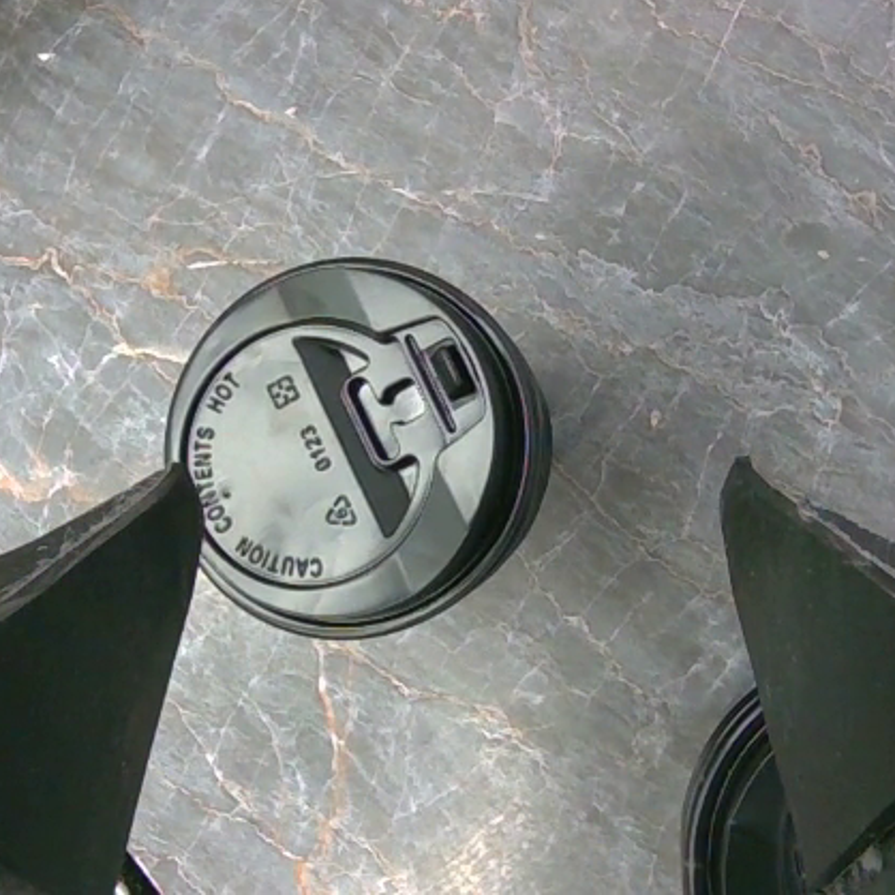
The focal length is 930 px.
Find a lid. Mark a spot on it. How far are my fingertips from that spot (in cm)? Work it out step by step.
Where the fingertips would meet: at (458, 488), depth ~ 15.0 cm
Lid: at (356, 435), depth ~ 20.0 cm
Forward = object depth - fingertip depth = 20.0 - 15.0 = 5.0 cm
Right of the fingertips ~ -2.3 cm
Down from the fingertips ~ -0.6 cm
Distance = sqrt(forward**2 + right**2 + down**2) = sqrt(5.0**2 + (-2.3)**2 + (-0.6)**2) = 5.5 cm
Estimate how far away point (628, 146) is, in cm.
31.1
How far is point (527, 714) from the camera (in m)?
0.29
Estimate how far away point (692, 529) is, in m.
0.29
